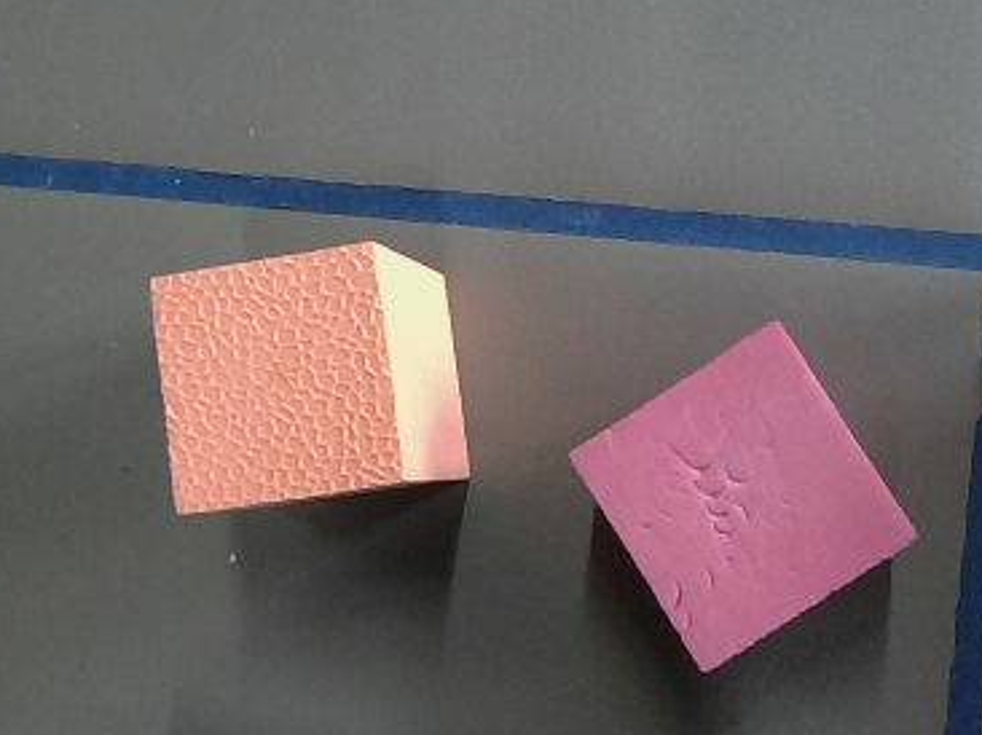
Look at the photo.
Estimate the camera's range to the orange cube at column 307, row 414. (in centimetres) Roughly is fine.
30cm

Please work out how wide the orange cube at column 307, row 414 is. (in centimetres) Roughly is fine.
8cm

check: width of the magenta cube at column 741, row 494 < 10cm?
yes

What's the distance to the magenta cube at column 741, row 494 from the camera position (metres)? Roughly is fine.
0.29m

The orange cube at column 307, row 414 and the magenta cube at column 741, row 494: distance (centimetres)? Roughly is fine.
11cm

